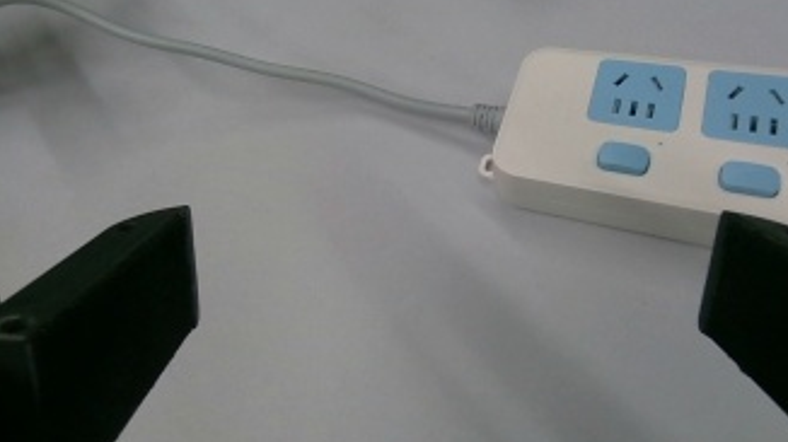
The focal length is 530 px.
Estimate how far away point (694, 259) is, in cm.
20.2
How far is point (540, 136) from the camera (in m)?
0.215
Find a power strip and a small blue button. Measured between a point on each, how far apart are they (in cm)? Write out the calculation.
Power strip: at (649, 141), depth ≈ 20.1 cm
Small blue button: at (745, 177), depth ≈ 18.4 cm
Difference across the image ≈ 2.9 cm
Depth difference = 20.1 - 18.4 = 1.7 cm
Straight-line distance = √(difference across the image² + depth difference²) = √(2.9² + 1.7²) = 3.4 cm
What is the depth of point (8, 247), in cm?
29.8
